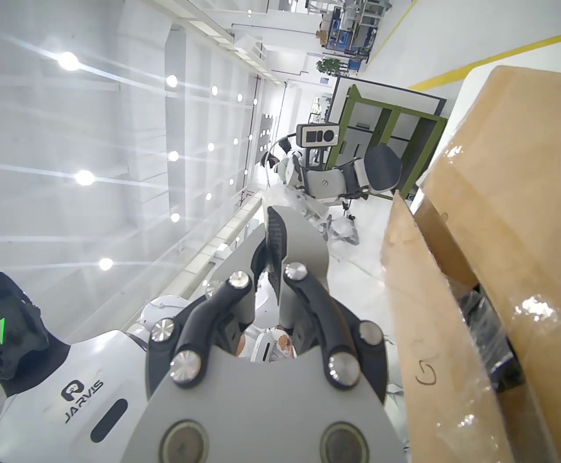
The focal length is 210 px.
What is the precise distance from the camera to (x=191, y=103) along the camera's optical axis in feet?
15.121

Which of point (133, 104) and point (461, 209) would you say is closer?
point (461, 209)

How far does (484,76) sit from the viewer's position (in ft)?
1.150

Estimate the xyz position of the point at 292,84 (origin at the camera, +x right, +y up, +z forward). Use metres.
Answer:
(0.569, 4.049, 6.016)

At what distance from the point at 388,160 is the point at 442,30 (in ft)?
8.020

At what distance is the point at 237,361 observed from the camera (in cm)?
5.9

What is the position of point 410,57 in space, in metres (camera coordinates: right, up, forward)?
(1.534, 1.828, 2.140)

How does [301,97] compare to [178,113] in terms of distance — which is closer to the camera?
[178,113]

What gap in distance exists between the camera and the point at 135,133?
3.677 m

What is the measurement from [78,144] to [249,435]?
424.9 cm

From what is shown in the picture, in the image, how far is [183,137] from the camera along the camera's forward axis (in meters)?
4.677

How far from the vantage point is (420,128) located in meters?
1.413

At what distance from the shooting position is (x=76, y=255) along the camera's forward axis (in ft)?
10.687

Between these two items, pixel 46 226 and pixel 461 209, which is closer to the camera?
pixel 461 209

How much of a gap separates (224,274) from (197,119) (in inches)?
222.51

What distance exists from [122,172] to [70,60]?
1.746m

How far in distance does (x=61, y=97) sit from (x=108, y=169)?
117.9 centimetres

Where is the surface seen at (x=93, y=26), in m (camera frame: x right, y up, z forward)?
(-2.519, 2.725, 2.566)

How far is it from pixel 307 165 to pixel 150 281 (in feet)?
17.789

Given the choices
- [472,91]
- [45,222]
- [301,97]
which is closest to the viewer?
[472,91]

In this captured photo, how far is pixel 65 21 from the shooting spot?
7.351 feet

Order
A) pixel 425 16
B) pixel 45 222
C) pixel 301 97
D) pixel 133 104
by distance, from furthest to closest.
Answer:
pixel 301 97
pixel 133 104
pixel 45 222
pixel 425 16

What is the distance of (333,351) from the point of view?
6.0 cm
